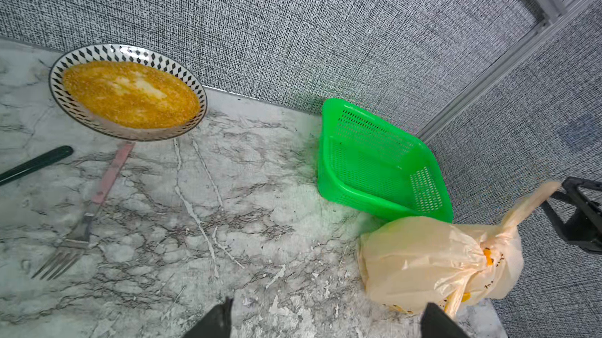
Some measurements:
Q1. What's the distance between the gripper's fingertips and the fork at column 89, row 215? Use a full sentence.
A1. The gap from the gripper tips to the fork at column 89, row 215 is around 0.372 metres.

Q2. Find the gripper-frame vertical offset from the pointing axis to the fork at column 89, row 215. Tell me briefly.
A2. It's 0.085 metres down.

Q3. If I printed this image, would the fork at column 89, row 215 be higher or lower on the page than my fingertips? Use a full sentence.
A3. In the image, the fork at column 89, row 215 appears higher than the fingertips.

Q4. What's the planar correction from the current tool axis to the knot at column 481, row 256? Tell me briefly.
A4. Move 0.227 metres to the right and 0.147 metres down.

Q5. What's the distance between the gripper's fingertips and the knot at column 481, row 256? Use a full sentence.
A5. The gap from the gripper tips to the knot at column 481, row 256 is around 0.327 metres.

